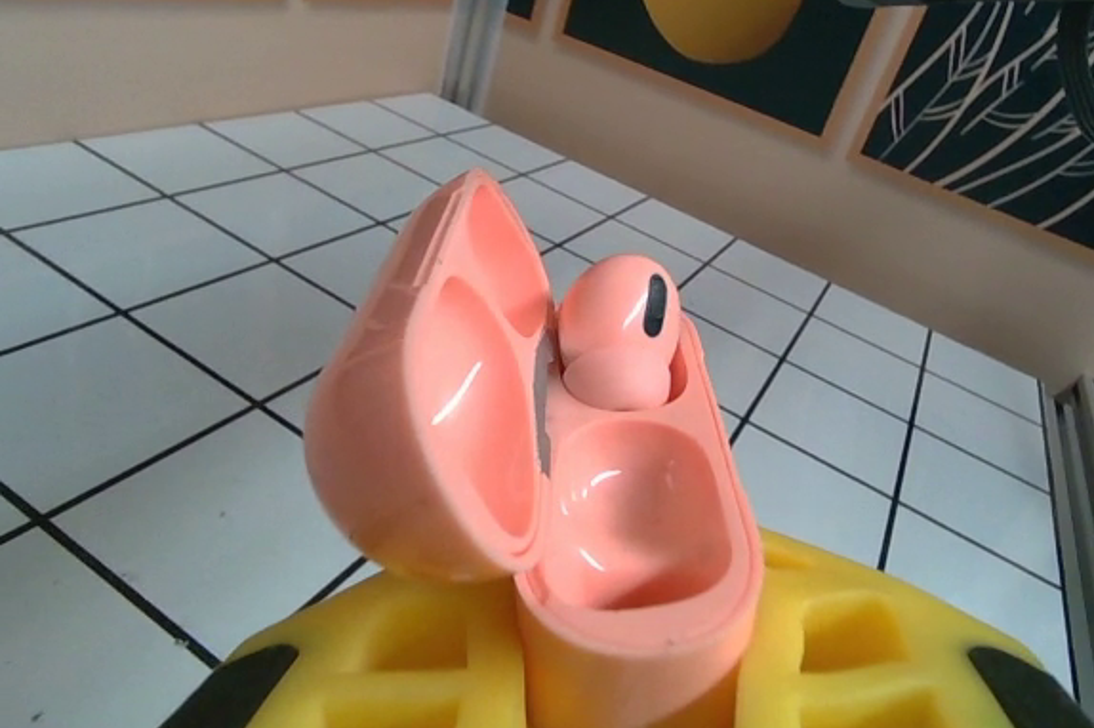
the pink earbud at pixel x=620, y=315 span across: 1.4 cm
Distance (the pink earbud at pixel x=620, y=315, the lid at pixel x=422, y=429): 3.5 cm
